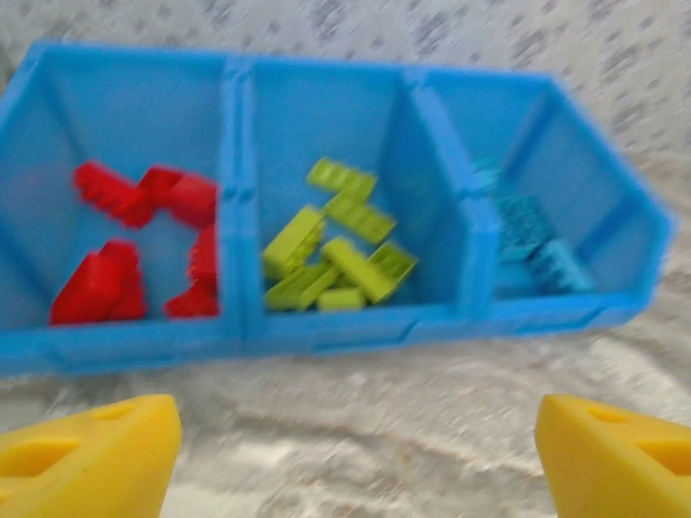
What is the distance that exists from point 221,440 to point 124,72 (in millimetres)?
293

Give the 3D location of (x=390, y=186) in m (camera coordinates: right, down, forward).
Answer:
(0.039, -0.073, 0.422)

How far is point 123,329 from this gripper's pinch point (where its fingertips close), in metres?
0.21

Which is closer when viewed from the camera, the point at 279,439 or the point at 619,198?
the point at 279,439

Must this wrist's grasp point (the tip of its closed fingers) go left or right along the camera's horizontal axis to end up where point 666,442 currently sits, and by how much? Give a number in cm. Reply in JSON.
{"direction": "right", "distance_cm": 5.1}

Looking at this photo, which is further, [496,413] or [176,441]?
[496,413]

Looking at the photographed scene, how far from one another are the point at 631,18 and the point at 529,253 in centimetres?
30.0

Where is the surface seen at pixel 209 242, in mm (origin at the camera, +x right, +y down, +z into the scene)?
(-111, -14, 333)

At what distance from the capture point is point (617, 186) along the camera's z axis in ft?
1.12

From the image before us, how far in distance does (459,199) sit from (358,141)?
0.17m

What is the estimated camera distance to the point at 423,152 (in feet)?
1.12

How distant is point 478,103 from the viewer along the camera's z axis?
0.42 meters

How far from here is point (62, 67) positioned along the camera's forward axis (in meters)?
0.32

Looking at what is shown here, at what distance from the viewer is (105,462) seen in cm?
6.8

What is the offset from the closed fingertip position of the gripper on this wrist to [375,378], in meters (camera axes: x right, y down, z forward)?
(0.017, 0.053, 0.222)

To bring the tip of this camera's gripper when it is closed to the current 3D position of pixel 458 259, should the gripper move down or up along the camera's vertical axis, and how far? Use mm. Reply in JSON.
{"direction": "up", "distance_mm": 35}

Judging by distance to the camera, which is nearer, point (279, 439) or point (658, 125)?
point (279, 439)

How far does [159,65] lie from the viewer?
0.34 m

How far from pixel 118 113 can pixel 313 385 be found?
0.28 metres

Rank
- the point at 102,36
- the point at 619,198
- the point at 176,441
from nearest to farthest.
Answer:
the point at 176,441 → the point at 619,198 → the point at 102,36

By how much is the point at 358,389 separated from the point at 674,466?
0.25 m

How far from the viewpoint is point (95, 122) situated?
36.2 cm

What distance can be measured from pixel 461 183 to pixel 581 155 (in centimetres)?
16.3

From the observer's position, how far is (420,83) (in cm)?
36.8

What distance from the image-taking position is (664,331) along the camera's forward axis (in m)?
0.38

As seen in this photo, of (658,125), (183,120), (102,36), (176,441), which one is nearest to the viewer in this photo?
(176,441)

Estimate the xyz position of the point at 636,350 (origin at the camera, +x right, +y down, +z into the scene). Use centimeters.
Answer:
(24.9, 7.9, 36.6)
